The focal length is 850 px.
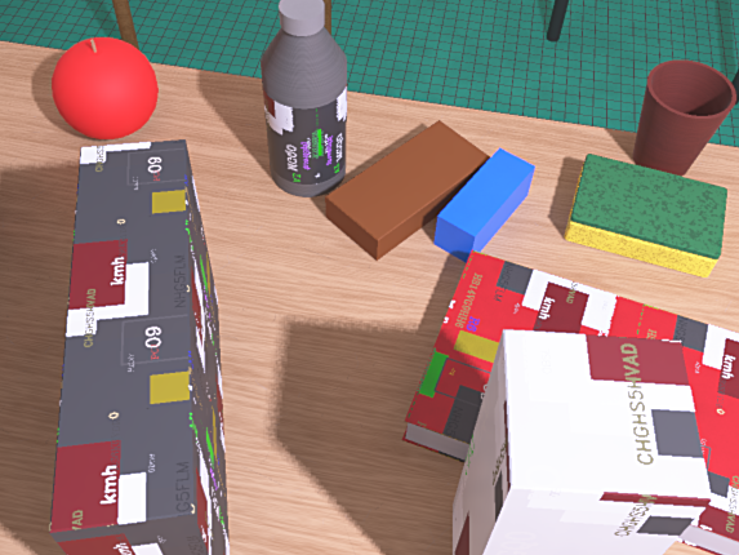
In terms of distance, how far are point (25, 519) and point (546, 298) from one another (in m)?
0.357

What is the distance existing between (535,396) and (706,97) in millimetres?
424

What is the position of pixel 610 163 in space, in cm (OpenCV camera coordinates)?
(18.6, -8.8, 65.5)

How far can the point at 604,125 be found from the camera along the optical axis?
1631 millimetres

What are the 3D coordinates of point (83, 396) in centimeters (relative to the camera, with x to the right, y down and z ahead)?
(-12.7, 5.3, 37.7)

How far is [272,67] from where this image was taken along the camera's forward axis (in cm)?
57.7

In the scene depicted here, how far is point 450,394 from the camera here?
534 mm

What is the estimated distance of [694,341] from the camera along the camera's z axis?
563mm

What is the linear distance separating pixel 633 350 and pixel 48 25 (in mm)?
1700

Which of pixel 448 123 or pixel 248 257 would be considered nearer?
pixel 248 257

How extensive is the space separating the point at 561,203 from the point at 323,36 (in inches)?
9.15

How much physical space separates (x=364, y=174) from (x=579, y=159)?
0.608ft

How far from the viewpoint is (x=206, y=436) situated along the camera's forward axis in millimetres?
432

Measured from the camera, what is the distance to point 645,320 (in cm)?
57.1

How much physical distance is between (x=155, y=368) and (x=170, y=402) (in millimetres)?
19

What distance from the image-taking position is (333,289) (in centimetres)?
61.3

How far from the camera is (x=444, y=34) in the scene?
1.779 m

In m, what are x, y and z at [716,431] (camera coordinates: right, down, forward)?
(0.213, 0.095, 0.525)

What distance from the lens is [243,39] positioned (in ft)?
5.742
